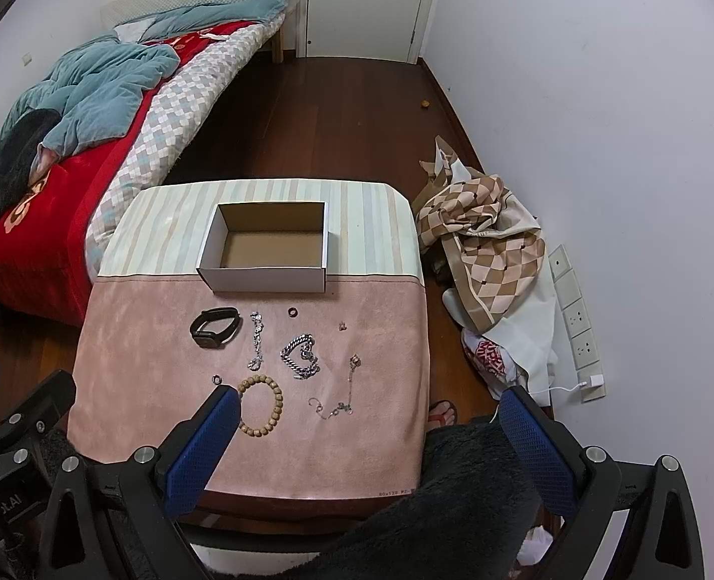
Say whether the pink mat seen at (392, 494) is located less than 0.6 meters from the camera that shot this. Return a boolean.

True

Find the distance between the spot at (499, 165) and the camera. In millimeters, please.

1071 millimeters.

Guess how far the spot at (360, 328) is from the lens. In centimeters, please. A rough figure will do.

44 centimeters.

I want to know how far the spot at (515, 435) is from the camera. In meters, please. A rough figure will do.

0.09 meters.

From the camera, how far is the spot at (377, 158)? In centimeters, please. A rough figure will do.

130 centimeters.

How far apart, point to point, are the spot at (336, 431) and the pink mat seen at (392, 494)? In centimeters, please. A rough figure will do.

11 centimeters.

